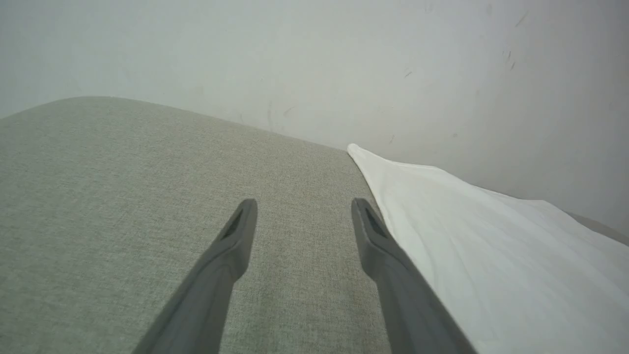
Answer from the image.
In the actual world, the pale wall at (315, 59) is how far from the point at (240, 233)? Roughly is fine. around 41cm
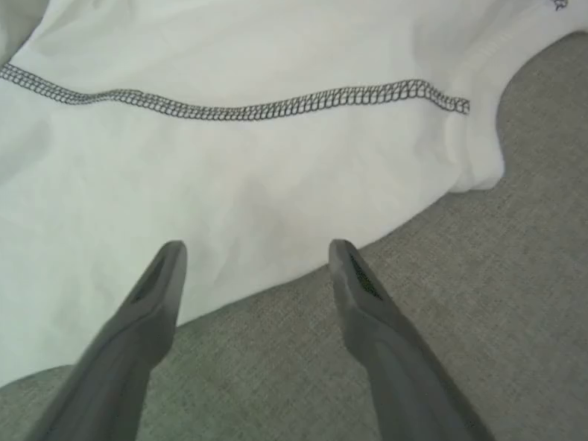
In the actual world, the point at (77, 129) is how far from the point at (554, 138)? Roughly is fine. around 20cm
